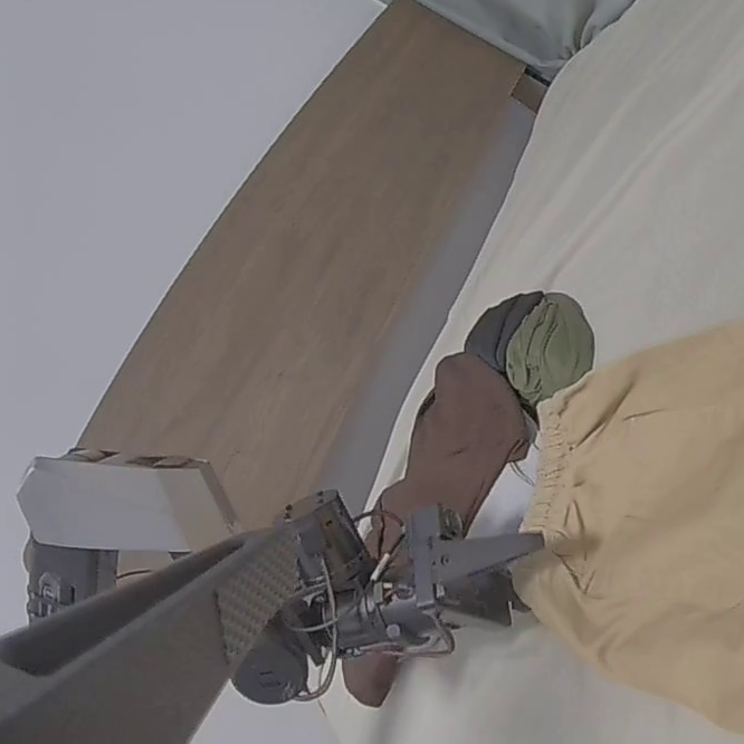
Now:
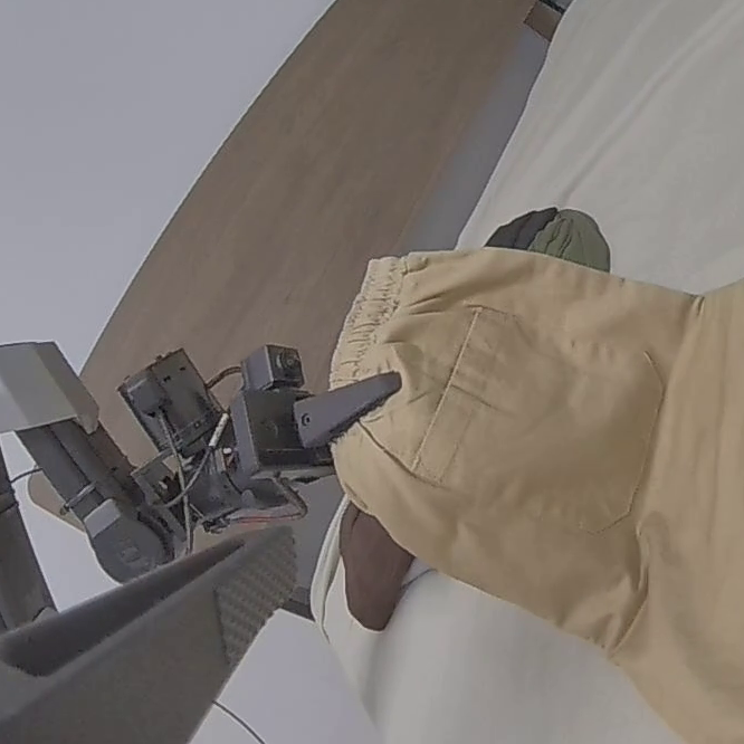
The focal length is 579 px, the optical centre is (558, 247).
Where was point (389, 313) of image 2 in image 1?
moved
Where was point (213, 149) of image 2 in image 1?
[207, 226]
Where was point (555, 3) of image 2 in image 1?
[541, 77]
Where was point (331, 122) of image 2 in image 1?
[322, 199]
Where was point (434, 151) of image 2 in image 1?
[424, 226]
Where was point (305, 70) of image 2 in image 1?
[297, 148]
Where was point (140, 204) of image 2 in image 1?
[135, 281]
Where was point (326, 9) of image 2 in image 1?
[317, 86]
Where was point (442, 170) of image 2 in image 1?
[433, 245]
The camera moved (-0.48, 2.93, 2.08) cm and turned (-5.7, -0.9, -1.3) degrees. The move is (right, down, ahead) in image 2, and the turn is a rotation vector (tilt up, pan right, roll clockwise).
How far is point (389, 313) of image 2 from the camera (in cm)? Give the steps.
Match in image 1: it moved, so can't triangulate
Estimated depth ≈ 34.6 cm
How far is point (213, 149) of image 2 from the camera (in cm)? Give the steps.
Match in image 1: (207, 226)
Lens distortion: too large to triangulate
Estimated depth ≈ 100.0 cm
